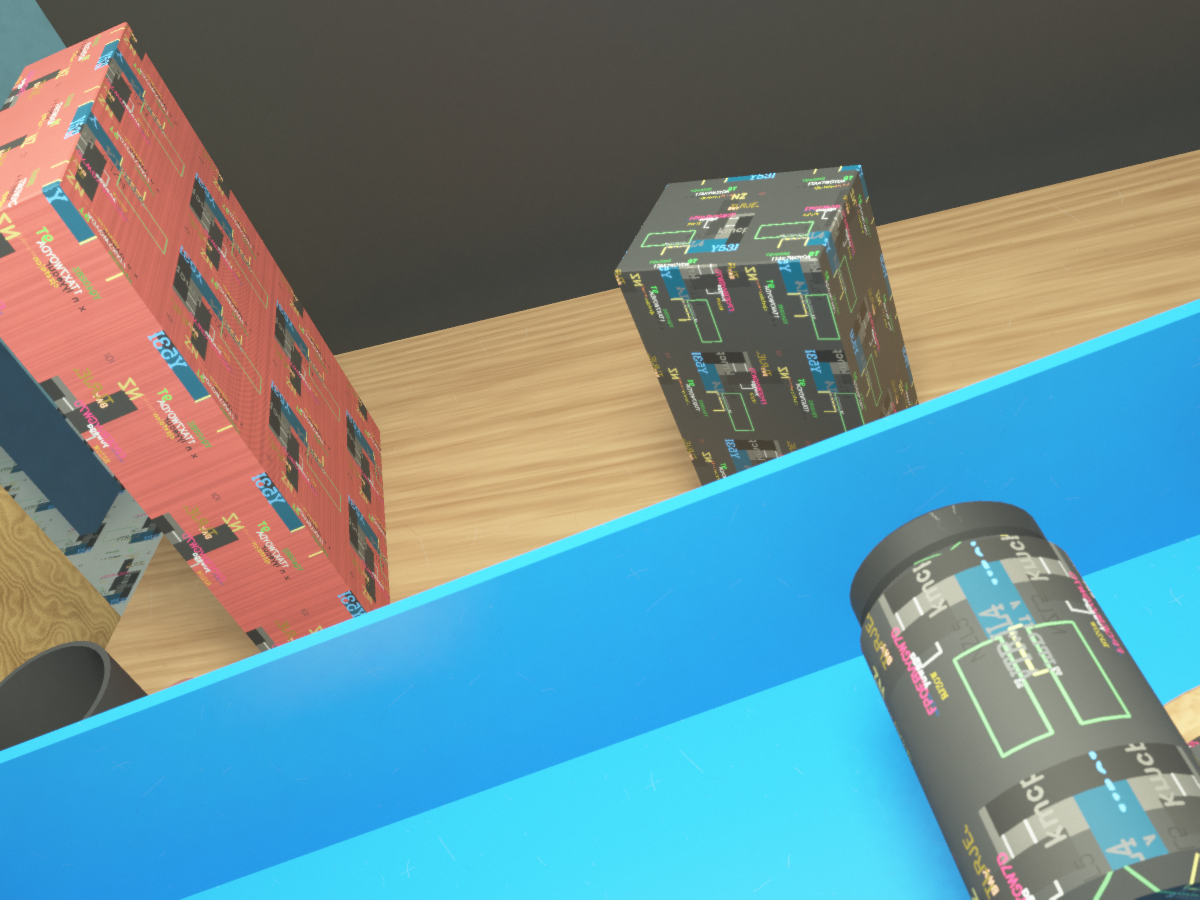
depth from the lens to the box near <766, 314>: Maybe 50.6 centimeters.
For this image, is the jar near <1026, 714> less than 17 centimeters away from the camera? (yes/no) No
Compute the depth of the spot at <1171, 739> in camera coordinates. Depth: 33.2 centimeters.
